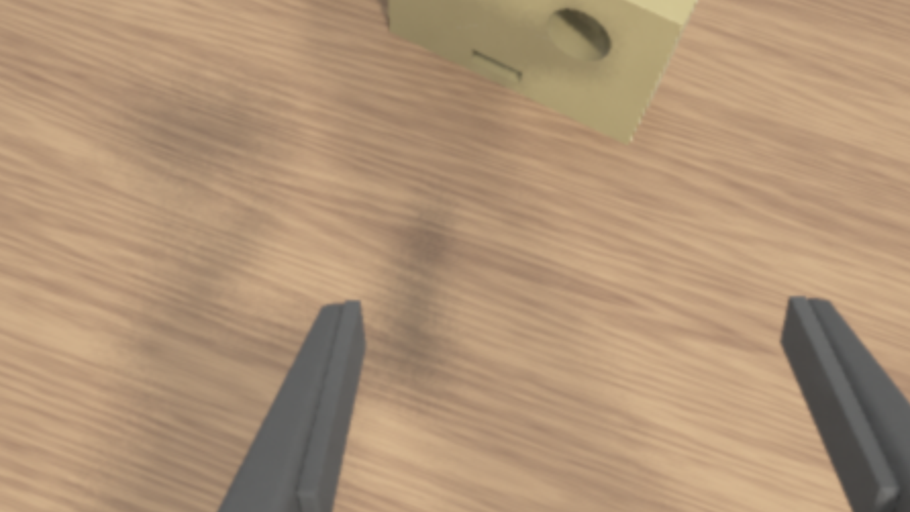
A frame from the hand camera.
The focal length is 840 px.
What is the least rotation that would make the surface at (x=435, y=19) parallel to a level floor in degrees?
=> 90
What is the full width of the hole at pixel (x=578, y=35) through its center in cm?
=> 3.0
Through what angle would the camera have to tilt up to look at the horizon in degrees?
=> 66
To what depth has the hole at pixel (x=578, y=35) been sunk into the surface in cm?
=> 2.0
